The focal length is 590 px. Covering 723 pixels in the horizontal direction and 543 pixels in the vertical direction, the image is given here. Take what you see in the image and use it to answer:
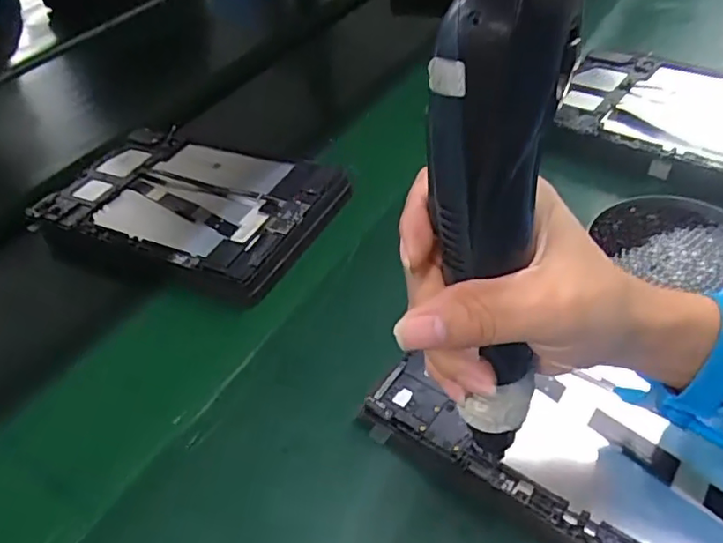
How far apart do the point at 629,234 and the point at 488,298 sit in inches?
10.24

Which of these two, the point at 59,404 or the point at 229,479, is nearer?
the point at 229,479

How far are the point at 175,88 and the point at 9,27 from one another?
11.53 inches

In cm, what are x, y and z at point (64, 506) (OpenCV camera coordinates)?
(-16.9, 13.4, 33.8)

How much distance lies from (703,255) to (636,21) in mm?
398

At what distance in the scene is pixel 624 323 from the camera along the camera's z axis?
224 millimetres

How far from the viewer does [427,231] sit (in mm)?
222

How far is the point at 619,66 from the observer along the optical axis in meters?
0.559

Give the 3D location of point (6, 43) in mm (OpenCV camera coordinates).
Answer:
(-563, -361, 938)

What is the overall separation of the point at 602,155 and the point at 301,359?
293 millimetres

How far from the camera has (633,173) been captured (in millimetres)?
476

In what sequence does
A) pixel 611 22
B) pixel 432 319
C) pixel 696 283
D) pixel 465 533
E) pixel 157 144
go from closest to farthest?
pixel 432 319 < pixel 465 533 < pixel 696 283 < pixel 157 144 < pixel 611 22

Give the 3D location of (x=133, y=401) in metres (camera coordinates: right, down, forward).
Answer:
(-0.152, 0.087, 0.396)

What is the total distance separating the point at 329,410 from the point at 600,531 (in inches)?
6.37

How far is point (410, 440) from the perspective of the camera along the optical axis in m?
0.329

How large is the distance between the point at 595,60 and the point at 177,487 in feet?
1.693

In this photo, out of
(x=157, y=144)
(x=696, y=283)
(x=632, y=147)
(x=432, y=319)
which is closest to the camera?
(x=432, y=319)

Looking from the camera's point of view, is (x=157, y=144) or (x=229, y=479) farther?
(x=157, y=144)

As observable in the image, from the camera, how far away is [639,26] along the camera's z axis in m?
0.670

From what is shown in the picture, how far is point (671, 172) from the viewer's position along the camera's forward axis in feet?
1.523

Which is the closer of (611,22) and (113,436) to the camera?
(113,436)

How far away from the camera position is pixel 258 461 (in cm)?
34.0

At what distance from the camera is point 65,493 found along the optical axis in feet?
1.129
